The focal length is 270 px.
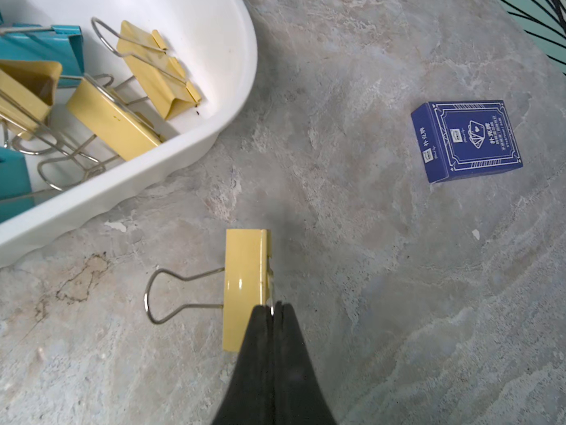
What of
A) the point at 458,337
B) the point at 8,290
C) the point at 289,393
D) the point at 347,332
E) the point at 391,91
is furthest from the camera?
the point at 391,91

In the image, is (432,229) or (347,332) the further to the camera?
(432,229)

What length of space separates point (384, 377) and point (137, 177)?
18.9 centimetres

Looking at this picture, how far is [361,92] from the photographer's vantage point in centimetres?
23.7

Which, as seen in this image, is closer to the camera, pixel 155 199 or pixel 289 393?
pixel 289 393

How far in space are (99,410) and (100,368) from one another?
1.8cm

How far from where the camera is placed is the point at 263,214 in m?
0.18

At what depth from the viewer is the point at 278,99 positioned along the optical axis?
206 millimetres

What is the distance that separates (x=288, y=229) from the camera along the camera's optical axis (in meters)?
0.18

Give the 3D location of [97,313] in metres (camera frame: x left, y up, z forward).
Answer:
(0.099, -0.050, 0.141)

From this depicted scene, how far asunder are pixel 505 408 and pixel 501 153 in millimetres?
192

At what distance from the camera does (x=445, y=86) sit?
278 millimetres

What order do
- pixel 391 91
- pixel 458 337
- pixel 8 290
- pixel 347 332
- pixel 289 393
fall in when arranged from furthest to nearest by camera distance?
pixel 391 91 → pixel 458 337 → pixel 347 332 → pixel 8 290 → pixel 289 393

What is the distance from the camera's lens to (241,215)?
17.7 cm

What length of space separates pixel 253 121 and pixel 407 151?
13.7 centimetres

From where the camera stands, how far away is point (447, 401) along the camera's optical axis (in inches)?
7.87

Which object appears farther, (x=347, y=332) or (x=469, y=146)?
(x=469, y=146)

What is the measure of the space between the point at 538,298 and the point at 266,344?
0.965ft

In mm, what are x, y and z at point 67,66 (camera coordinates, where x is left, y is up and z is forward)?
(123, 77, 146)

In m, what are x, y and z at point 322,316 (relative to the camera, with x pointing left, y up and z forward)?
(-0.025, -0.063, 0.181)

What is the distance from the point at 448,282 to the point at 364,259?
0.255 ft

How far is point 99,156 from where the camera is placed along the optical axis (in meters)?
0.16

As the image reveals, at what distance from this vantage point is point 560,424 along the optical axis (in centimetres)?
23.0
